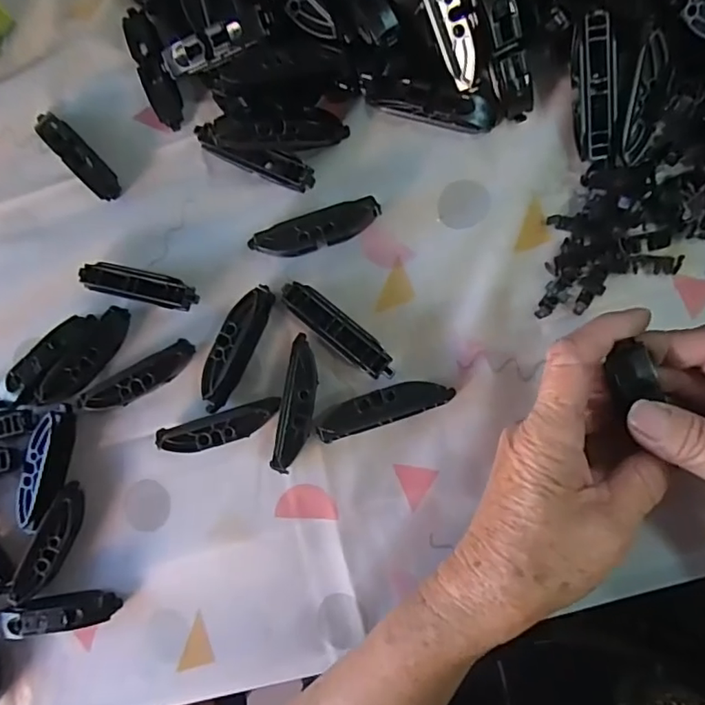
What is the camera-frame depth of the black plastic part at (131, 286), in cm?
34.2
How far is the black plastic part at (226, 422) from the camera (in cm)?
33.3
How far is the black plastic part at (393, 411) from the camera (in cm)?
32.0
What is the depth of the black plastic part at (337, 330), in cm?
32.4
